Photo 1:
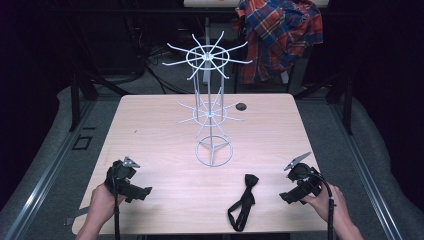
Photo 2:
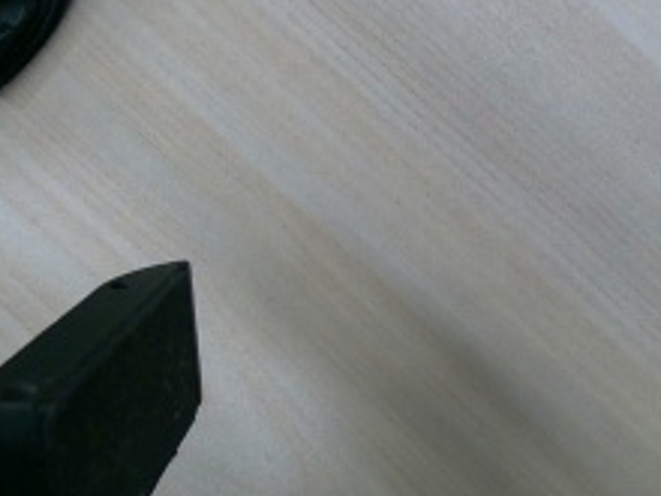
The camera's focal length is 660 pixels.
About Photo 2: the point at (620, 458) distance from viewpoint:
0.144 metres
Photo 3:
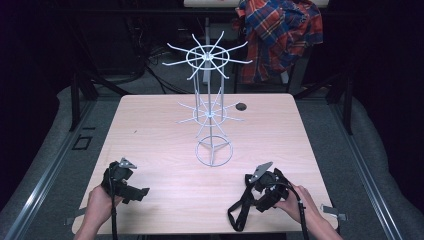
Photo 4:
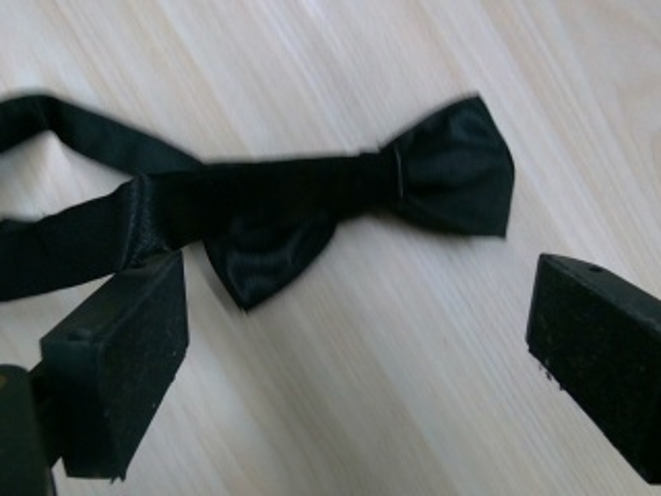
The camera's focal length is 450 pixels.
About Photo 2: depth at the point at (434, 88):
0.151 metres
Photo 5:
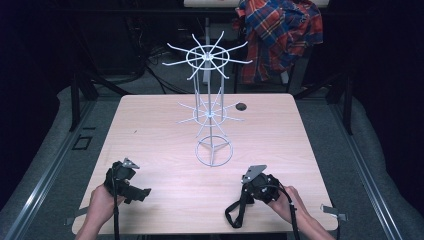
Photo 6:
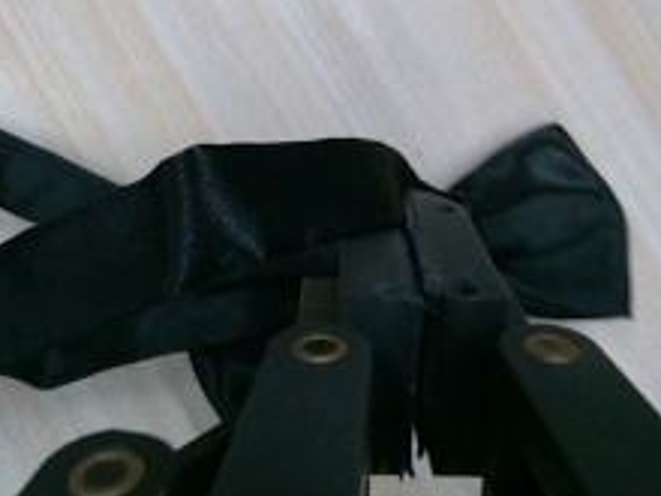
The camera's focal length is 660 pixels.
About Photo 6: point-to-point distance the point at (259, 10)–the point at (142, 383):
0.091 metres
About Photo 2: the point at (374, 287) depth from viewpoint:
0.151 metres
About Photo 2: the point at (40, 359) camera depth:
0.072 metres
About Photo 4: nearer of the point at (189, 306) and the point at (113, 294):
The point at (113, 294)
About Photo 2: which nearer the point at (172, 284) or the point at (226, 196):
The point at (172, 284)
